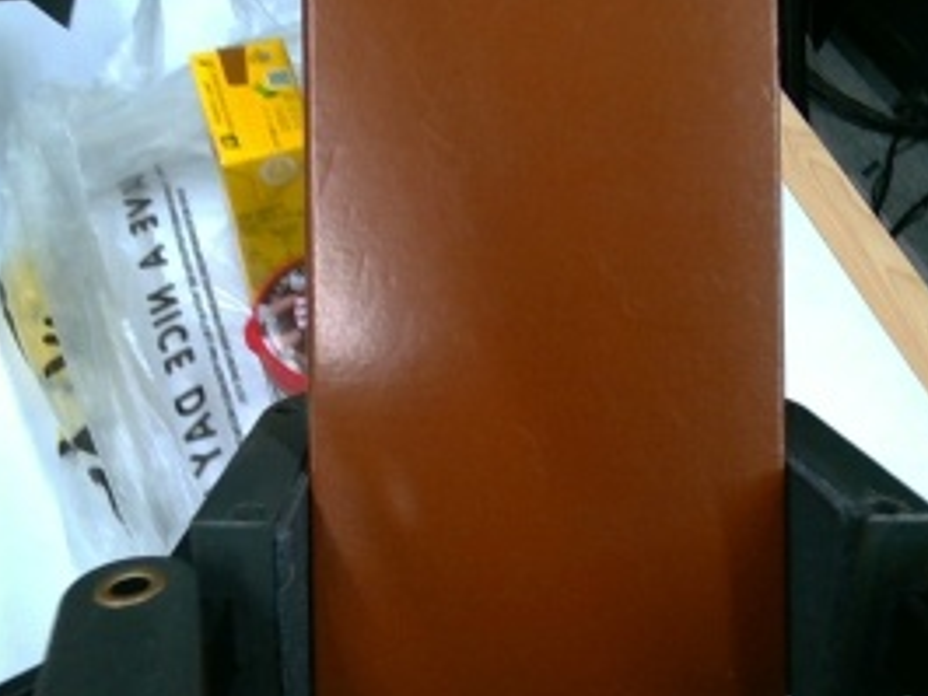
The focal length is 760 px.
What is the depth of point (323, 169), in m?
0.077
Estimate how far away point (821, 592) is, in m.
0.074
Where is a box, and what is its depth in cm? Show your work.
Location: (544, 316)
Opposite edges: (314, 390), (780, 385)
Apparent span = √((780 - 314)² + (390 - 385)²) = 466 px
True span ≈ 4.8 cm
Distance from the camera = focal length · true span / apparent span = 760 · 4.8 / 466 = 7.8 cm
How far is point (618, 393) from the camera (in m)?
0.078
